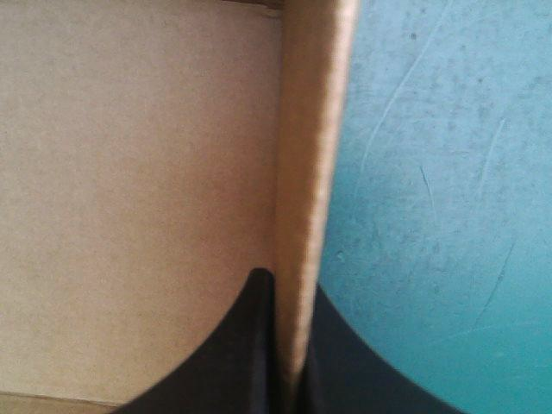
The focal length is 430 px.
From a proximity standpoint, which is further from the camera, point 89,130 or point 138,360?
point 138,360

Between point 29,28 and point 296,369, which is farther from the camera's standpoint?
point 29,28

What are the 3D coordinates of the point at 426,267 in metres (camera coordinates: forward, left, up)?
(0.181, -0.064, -0.034)

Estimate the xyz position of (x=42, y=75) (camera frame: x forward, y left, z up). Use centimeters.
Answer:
(16.1, 8.7, 4.2)

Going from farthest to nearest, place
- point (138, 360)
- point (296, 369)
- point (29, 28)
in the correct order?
point (138, 360) → point (29, 28) → point (296, 369)

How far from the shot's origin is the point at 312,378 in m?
0.069

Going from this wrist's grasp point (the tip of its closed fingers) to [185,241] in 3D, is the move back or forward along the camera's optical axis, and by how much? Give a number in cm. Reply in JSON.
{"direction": "forward", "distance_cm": 5.2}

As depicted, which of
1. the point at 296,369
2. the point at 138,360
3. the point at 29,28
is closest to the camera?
the point at 296,369

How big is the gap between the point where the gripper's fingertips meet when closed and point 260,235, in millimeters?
53

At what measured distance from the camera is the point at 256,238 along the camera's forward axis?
17.4 cm

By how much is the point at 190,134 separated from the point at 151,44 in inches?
1.39

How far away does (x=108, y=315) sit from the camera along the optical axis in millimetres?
183

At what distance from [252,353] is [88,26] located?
136 millimetres

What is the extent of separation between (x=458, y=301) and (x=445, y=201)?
4.5 cm

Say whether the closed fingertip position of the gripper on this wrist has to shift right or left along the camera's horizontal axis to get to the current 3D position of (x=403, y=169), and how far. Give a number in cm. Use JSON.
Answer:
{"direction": "right", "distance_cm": 5.1}

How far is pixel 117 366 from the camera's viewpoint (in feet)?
0.617

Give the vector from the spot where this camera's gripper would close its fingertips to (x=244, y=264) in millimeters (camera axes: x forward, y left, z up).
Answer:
(55, 14, 0)

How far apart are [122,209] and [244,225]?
0.049 m

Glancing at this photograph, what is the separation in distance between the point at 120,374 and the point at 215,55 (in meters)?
0.142

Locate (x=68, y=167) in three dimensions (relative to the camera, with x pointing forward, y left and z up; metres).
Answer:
(0.168, 0.081, 0.007)

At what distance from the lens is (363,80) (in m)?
0.167

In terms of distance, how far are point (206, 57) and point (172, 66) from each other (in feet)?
0.043

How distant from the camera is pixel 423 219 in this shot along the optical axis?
0.177m

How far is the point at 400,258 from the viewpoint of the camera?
0.181m

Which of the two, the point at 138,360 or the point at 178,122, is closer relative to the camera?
the point at 178,122

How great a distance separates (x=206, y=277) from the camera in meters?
0.179

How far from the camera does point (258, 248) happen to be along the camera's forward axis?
0.175 m
